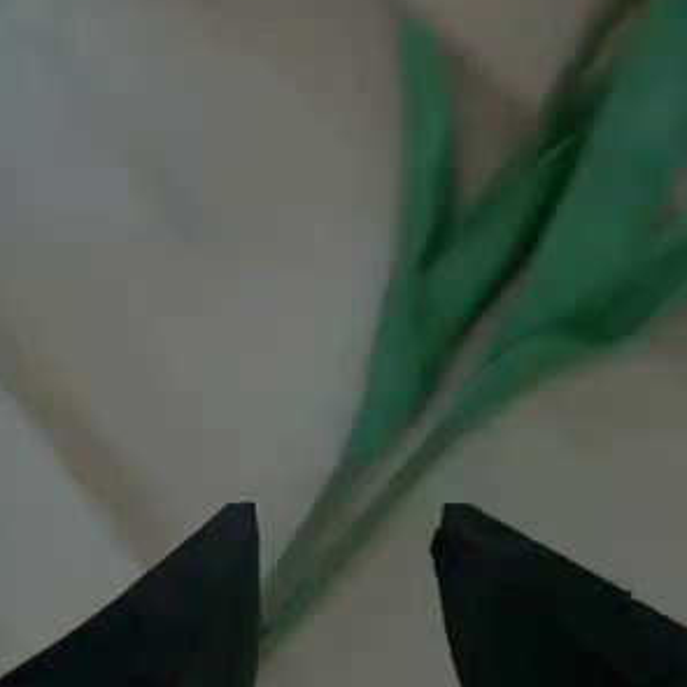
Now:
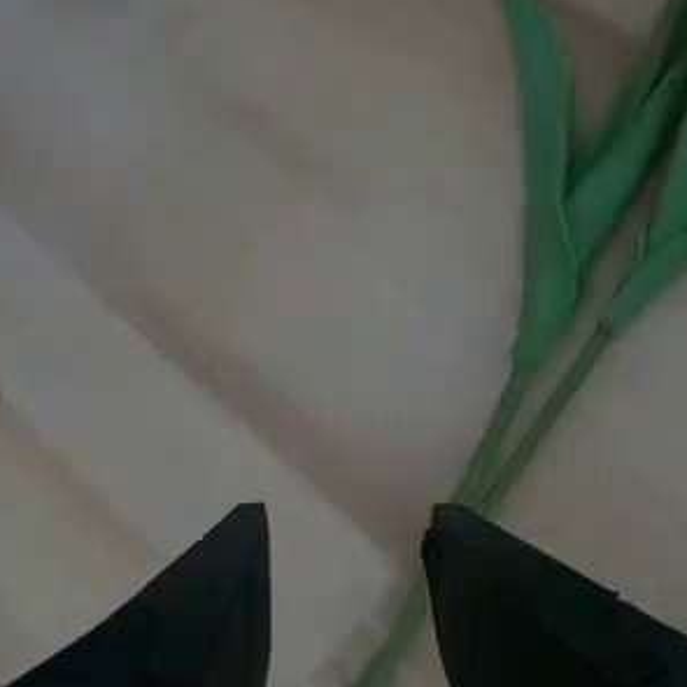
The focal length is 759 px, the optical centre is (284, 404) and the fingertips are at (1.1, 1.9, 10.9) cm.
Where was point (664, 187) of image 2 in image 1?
[531, 277]
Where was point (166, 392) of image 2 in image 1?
out of view
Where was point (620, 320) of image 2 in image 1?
[463, 424]
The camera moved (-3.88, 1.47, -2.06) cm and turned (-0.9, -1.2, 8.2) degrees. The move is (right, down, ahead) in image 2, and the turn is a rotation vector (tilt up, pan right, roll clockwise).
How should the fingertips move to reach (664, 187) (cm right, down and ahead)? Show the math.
Match in image 1: (531, 277)
Lens distortion: small
With the camera's turn undone = (531, 277) rotated by (0.9, 1.2, -8.2) degrees = (528, 228)
Disparity in x = 528 − 664 = -136 px
Pixels from centre = 528 − 284 = 244 px
Depth = (focal length × move right − pixels from centre × move ahead) ÷ disparity = (759 × (-3.88) − 244 × (-2.06)) ÷ (-136) = (-2944.92 − (-502.64)) ÷ (-136) = -2442.28 ÷ (-136) = 18.0 cm
Right of the camera ≈ 9.2 cm
Down from the camera ≈ -5.2 cm
From the fingertips = (right, down, depth) − fingertips = (9.2, -5.2, 18.0) − (1.1, 1.9, 10.9) = (8.1, -7.1, 7.1) cm
Would the fingertips close on that exact spot? no
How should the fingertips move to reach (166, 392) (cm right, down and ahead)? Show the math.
Match in image 1: out of view, so can't triangulate
Depth ≈ 22.3 cm
Right of the camera = (x − centre x) × depth ÷ focal length = (166 − 284) × 22.3 ÷ 759 = -3.5 cm
Down from the camera = (y − centre y) × depth ÷ focal length = (392 − 404) × 22.3 ÷ 759 = -0.4 cm
From the fingertips = (right, down, depth) − fingertips = (-3.5, -0.4, 22.3) − (1.1, 1.9, 10.9) = (-4.6, -2.3, 11.4) cm
Would the fingertips close on that exact spot? no
